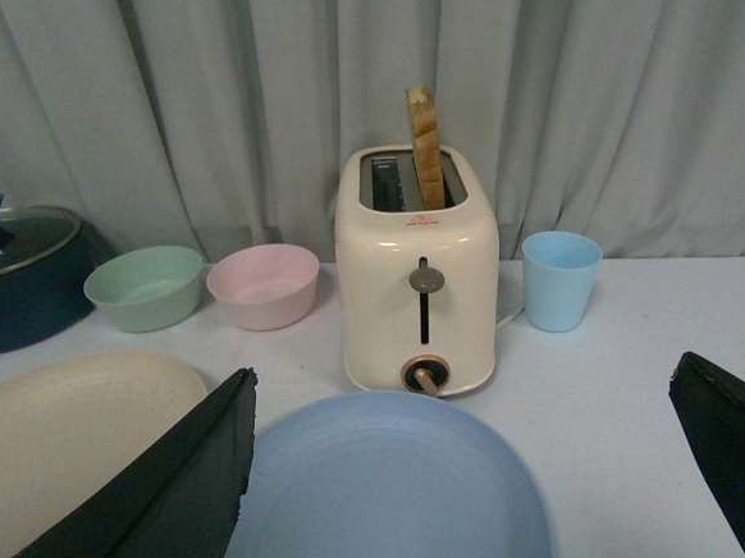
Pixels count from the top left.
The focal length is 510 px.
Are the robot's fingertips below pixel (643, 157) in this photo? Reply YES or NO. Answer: YES
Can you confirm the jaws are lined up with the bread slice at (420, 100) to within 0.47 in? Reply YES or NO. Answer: NO
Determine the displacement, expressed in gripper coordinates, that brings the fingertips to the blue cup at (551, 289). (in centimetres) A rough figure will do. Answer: right: 13 cm, then down: 20 cm, then forward: 33 cm
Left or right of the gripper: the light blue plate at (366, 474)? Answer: left
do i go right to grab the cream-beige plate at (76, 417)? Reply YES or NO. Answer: NO
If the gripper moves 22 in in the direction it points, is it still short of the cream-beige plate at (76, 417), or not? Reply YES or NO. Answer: NO
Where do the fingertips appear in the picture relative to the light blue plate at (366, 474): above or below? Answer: above
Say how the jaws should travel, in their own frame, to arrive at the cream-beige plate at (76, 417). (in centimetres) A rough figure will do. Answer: left: 28 cm, then down: 26 cm, then forward: 22 cm
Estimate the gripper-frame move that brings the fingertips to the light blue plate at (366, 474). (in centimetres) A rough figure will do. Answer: left: 3 cm, then down: 25 cm, then forward: 16 cm
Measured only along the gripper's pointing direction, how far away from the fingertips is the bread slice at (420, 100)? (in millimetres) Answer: 340 mm
